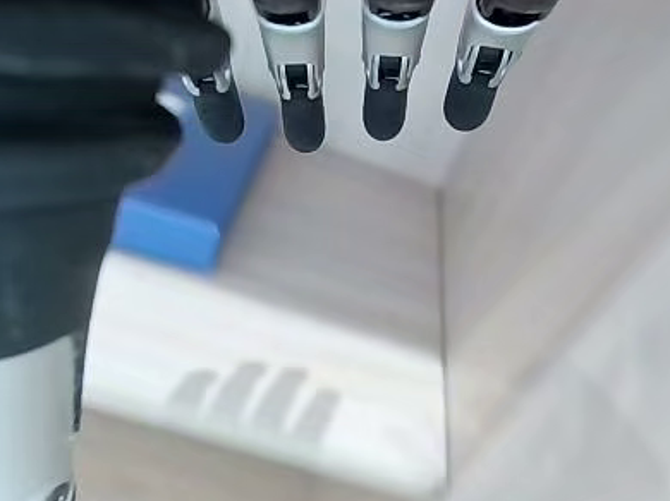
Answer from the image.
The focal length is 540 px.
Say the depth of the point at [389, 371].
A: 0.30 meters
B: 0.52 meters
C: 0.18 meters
A
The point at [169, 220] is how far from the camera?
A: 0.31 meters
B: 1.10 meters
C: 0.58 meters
A
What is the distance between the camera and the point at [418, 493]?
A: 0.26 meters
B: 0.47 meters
A
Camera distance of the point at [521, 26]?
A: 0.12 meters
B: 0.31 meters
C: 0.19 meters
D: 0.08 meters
A
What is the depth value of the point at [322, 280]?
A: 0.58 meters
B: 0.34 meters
B
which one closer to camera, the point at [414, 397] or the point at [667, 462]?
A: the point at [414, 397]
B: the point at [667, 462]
B
